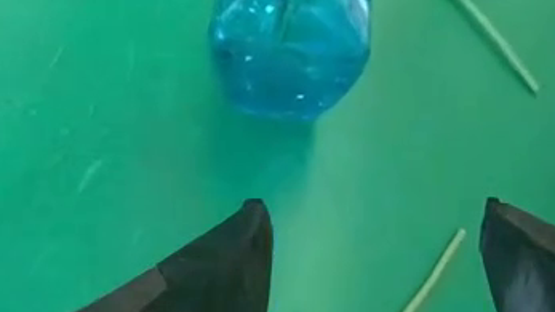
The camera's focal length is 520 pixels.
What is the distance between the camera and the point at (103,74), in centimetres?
29.6 cm
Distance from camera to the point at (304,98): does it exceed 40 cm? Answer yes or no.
no
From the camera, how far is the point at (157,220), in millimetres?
270 mm
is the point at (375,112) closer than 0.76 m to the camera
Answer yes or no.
yes
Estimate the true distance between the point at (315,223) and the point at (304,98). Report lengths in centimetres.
7.2 cm
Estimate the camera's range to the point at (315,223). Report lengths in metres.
0.277 m
